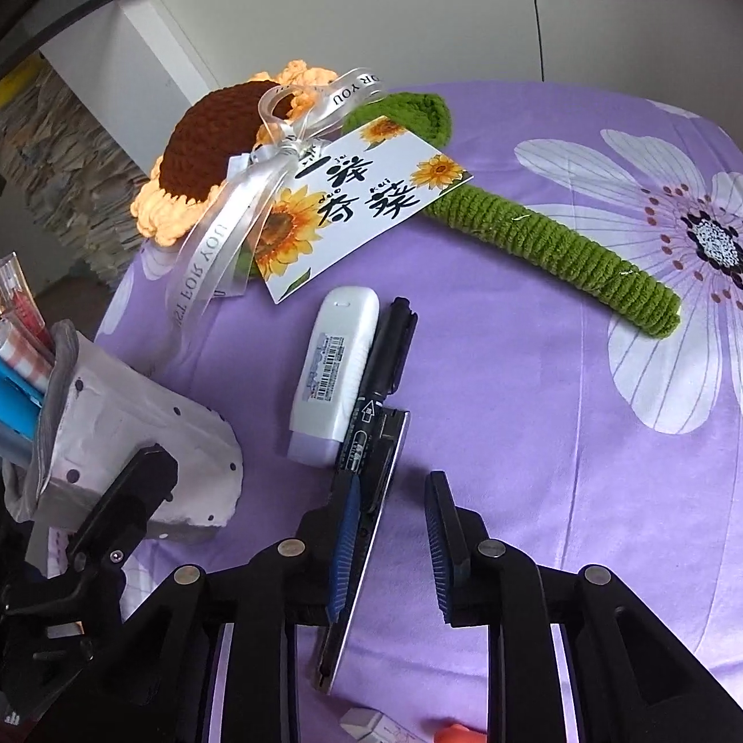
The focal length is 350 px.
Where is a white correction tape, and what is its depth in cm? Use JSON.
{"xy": [333, 372], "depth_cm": 13.5}
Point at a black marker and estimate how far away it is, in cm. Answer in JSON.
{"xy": [378, 389], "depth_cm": 13.6}
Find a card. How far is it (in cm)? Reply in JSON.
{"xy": [358, 200], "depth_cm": 15.1}
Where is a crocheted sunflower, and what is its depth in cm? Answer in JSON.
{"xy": [209, 149], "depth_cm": 17.8}
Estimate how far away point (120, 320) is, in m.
0.232
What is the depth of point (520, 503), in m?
0.116
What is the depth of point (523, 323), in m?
0.140
